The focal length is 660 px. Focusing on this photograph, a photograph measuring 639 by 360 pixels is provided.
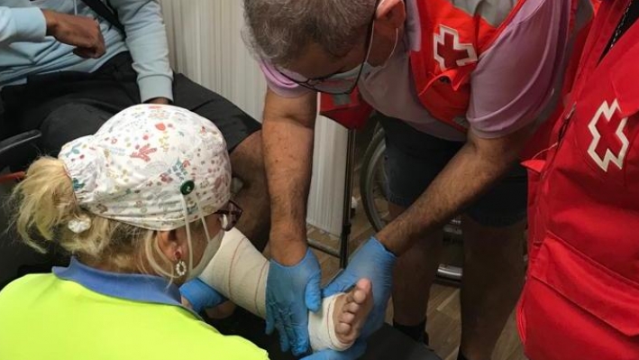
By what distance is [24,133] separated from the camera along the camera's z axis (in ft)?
4.82

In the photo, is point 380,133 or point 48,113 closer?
point 48,113

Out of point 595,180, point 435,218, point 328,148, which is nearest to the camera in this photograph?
point 595,180

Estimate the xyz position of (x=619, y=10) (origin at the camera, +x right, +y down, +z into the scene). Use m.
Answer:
(0.38, -0.22, 0.84)

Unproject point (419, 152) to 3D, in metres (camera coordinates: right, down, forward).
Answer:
(0.21, -0.06, 1.39)

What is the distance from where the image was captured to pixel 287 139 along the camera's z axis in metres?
1.30

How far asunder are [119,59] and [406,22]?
3.30 feet

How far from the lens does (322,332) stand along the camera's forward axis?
3.73 ft

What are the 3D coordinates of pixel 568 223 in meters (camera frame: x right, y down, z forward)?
(0.32, 0.06, 0.85)

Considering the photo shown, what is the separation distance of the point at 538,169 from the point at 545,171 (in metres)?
0.06

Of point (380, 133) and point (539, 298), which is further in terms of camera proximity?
point (380, 133)

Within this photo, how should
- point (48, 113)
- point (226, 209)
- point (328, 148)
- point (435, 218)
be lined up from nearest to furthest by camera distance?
point (226, 209) < point (435, 218) < point (48, 113) < point (328, 148)

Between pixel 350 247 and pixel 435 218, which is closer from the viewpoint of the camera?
pixel 435 218

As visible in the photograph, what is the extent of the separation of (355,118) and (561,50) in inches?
18.9

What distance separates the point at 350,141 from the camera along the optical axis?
72.0 inches

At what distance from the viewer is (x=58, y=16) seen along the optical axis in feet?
5.23

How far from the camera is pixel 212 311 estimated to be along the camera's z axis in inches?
51.0

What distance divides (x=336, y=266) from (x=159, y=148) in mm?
1350

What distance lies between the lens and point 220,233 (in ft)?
3.26

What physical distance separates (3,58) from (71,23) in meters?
0.20

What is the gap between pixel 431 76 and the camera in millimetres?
1090

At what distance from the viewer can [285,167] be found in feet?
4.23

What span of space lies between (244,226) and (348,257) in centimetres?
56
